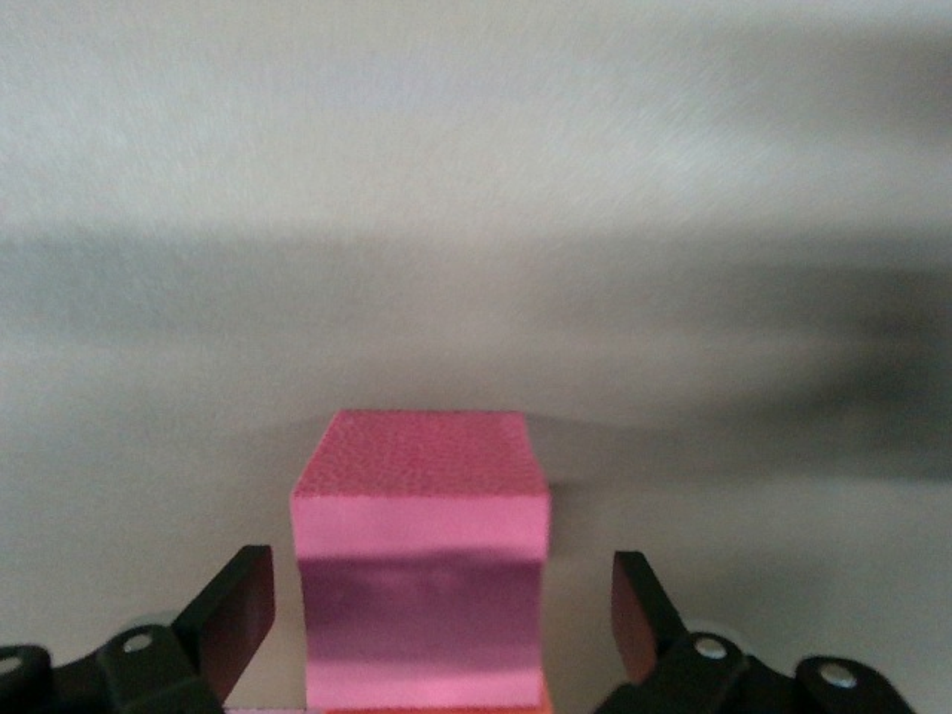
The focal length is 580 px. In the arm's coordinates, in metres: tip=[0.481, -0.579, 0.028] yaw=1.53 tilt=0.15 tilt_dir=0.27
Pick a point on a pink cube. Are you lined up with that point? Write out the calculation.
Pink cube: at (424, 558)
Going straight down, the gripper lands at: (444, 581)
Offset right in the image: about -0.004 m
Offset up in the image: about 0.025 m
Image right, in the arm's axes = (cos(yaw), sin(yaw)) = (cos(1.53), sin(1.53)) = (0.041, 0.999)
Image up, in the arm's axes = (-sin(yaw), cos(yaw)) = (-0.999, 0.041)
Move = offset right * image right + offset up * image up = -0.004 * (0.041, 0.999) + 0.025 * (-0.999, 0.041) = (-0.025, -0.003) m
Target = tip + move = (0.481, -0.579) + (-0.025, -0.003) = (0.456, -0.582) m
Length of the move = sqrt((-0.025)^2 + (-0.003)^2) = 0.025 m
Lined up (within 0.02 m)? 0.025 >= 0.02, so no
